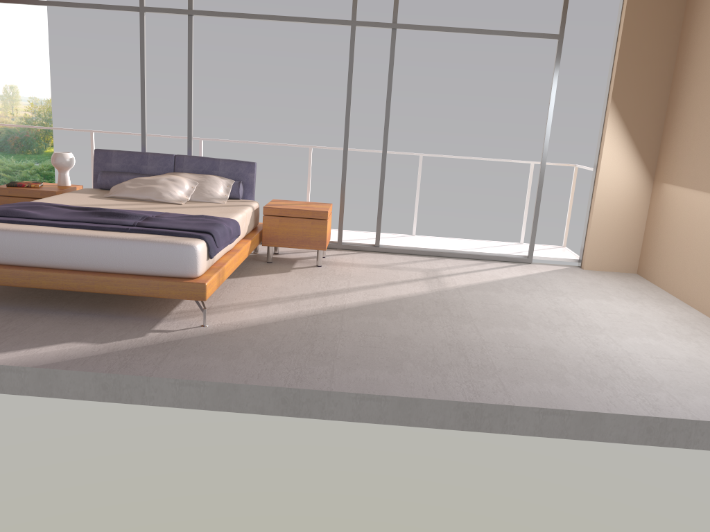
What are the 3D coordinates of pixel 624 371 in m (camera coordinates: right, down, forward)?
(1.72, 0.68, 3.93)

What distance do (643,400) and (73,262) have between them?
12.2ft

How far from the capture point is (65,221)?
14.7 feet

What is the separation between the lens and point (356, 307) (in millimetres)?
4856

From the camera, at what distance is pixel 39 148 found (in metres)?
23.9

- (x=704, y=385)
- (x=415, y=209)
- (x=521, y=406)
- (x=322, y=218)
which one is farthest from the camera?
(x=415, y=209)

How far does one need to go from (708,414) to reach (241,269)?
3910 mm

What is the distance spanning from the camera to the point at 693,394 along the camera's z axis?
365 centimetres

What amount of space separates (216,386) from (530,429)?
1.74 metres

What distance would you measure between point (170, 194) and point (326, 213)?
1.46 m

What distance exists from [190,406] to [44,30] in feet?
80.2

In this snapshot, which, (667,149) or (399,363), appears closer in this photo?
(399,363)

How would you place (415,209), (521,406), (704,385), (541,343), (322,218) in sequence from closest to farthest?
(521,406) < (704,385) < (541,343) < (322,218) < (415,209)

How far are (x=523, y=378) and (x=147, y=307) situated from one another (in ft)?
8.86

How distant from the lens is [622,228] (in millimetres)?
6639

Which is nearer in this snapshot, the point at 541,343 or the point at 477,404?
the point at 477,404

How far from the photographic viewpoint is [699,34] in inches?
228

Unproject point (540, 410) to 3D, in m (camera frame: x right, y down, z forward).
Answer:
(1.01, 0.79, 3.34)

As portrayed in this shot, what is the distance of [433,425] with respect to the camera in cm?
339

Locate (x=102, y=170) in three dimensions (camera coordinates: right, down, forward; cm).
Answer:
(-260, -99, 635)

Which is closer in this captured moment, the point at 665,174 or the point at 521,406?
the point at 521,406

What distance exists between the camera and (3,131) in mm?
22805

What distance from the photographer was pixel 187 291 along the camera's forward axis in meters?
4.15
